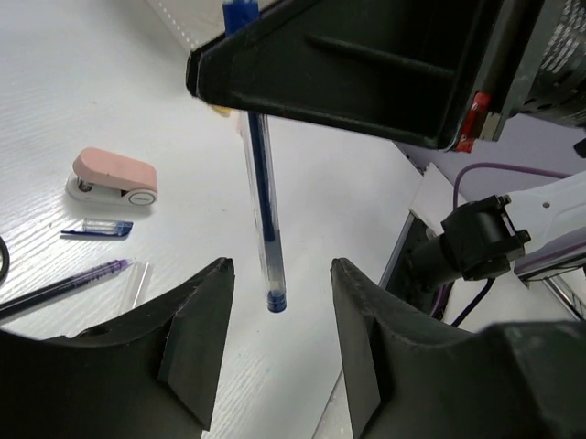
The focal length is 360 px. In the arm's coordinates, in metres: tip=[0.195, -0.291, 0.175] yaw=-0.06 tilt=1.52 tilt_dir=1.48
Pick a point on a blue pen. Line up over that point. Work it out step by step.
Blue pen: at (265, 215)
Going straight down, the gripper lands at: (160, 356)
Error right in the image ~ -0.019 m (as if seen from straight overhead; perspective puts the point's pixel right of the landing spot)
Error up in the image ~ 0.005 m
Image right, in the arm's axes = (cos(yaw), sin(yaw)) = (cos(-0.06), sin(-0.06)) = (0.998, -0.060)
Image up, in the arm's axes = (-sin(yaw), cos(yaw)) = (0.060, 0.998)
Move = error right * image right + error up * image up = -0.019 * (0.998, -0.060) + 0.005 * (0.060, 0.998) = (-0.019, 0.006) m
Goal = tip + move = (0.195, -0.291) + (-0.019, 0.006) = (0.176, -0.285) m
Length of the move = sqrt((-0.019)**2 + 0.006**2) = 0.01992 m
Already lined up (within 0.02 m)? 0.01992 < 0.02, so yes
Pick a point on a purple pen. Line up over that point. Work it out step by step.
Purple pen: at (48, 293)
Going straight down, the gripper lands at: (160, 356)
Error right in the image ~ -0.083 m
Error up in the image ~ 0.027 m
Image right, in the arm's axes = (cos(yaw), sin(yaw)) = (cos(-0.06), sin(-0.06)) = (0.998, -0.060)
Image up, in the arm's axes = (-sin(yaw), cos(yaw)) = (0.060, 0.998)
Move = error right * image right + error up * image up = -0.083 * (0.998, -0.060) + 0.027 * (0.060, 0.998) = (-0.081, 0.032) m
Goal = tip + move = (0.195, -0.291) + (-0.081, 0.032) = (0.114, -0.259) m
Length of the move = sqrt((-0.081)**2 + 0.032**2) = 0.087 m
Already lined up (within 0.02 m)? 0.087 >= 0.02, so no
